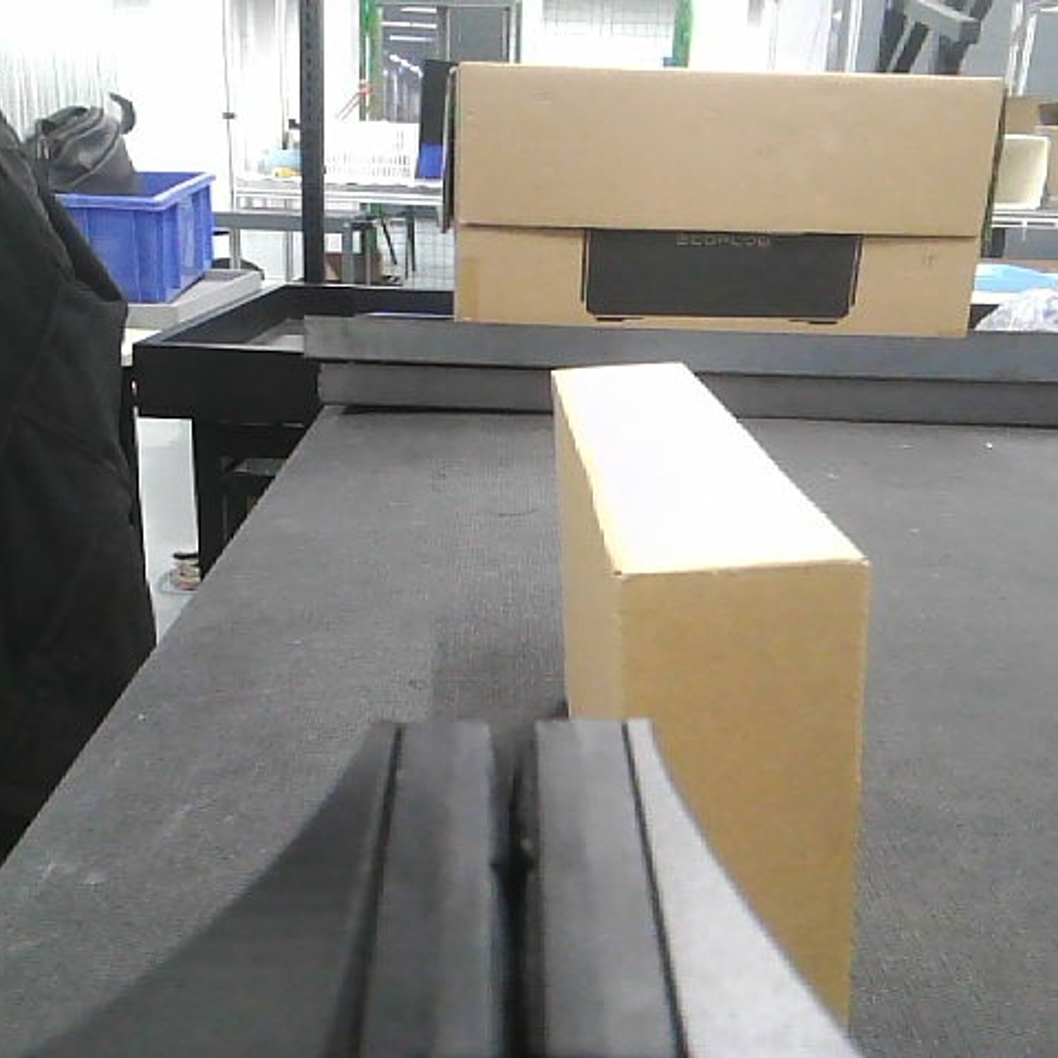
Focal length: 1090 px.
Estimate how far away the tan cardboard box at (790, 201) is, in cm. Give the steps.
Real size ~ 46.2 cm
Opposite edges: (450, 192), (985, 207)
Apparent size = sqrt((985 - 450)**2 + (207 - 192)**2) = 535 px
Distance from the camera = focal length * real size / apparent size = 1090 * 46.2 / 535 = 94.1 cm
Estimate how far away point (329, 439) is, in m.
0.891
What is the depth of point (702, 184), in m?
0.931
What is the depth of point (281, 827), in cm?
39.0
